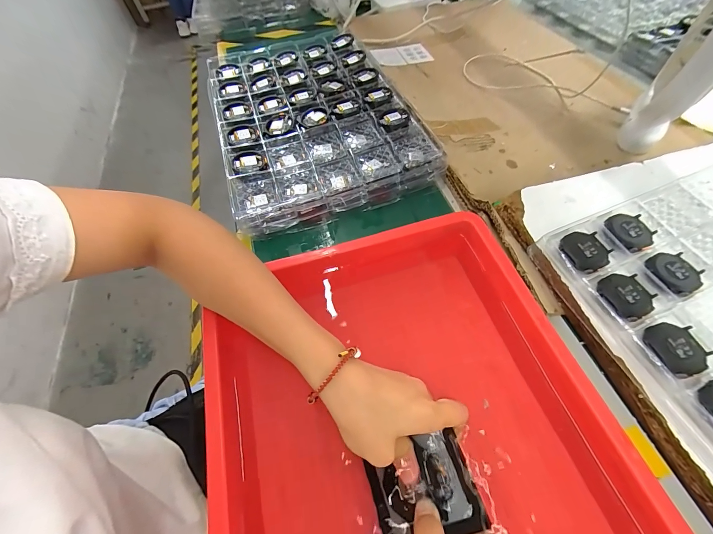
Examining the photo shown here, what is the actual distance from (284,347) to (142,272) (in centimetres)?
137.7

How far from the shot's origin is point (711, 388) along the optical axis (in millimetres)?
266

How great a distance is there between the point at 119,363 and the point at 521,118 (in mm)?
1405

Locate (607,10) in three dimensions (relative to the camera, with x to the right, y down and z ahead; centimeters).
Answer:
(55.2, -56.4, 67.4)

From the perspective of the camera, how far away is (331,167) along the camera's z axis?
447 mm

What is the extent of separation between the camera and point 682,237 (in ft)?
1.168

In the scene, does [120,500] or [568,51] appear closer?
[120,500]

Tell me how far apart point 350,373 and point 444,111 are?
53.2cm

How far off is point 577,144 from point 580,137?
19mm

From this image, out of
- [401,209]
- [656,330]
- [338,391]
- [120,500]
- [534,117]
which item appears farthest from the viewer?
[534,117]

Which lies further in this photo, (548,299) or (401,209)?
(401,209)

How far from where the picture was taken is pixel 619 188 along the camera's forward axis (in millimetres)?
406

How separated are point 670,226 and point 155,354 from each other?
140.4cm

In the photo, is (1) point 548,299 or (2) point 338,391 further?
(1) point 548,299

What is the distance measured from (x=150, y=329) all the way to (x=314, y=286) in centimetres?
116.5

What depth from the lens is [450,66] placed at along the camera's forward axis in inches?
24.66

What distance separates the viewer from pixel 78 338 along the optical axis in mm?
1162

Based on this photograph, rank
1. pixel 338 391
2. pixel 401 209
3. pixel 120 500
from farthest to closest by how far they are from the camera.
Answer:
pixel 401 209 > pixel 120 500 > pixel 338 391

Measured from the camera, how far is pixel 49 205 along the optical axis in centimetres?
19.0

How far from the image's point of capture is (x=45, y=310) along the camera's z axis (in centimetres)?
119.1

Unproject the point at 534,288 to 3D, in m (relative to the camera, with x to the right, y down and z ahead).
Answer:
(0.194, 0.023, 0.334)

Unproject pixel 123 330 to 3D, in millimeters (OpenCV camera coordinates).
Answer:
(-901, 247, 1183)

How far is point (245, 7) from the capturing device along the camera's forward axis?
2.494 ft
